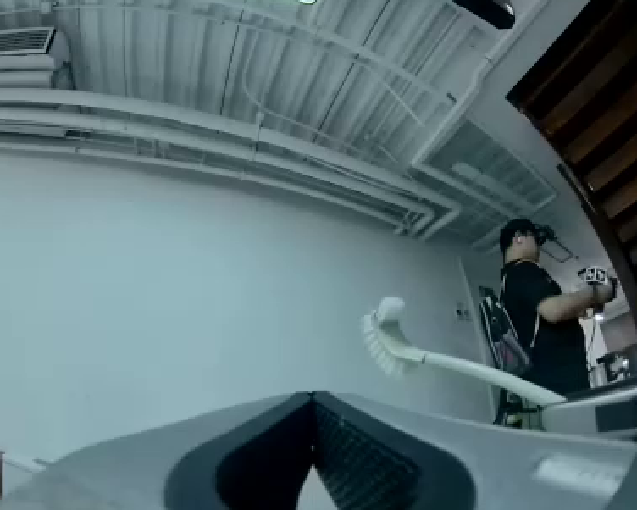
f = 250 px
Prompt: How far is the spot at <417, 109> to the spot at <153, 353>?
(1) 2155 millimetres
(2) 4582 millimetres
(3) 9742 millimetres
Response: 1

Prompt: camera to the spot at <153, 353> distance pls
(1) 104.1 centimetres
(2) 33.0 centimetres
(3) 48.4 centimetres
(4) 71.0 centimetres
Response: 1

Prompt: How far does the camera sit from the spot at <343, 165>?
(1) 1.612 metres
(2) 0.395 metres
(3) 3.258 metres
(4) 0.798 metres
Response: 1

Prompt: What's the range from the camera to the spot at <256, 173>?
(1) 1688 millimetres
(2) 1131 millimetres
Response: 1

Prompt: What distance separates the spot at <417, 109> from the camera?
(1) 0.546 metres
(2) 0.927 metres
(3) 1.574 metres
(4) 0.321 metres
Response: 3

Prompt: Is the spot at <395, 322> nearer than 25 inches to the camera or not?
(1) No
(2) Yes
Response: 2

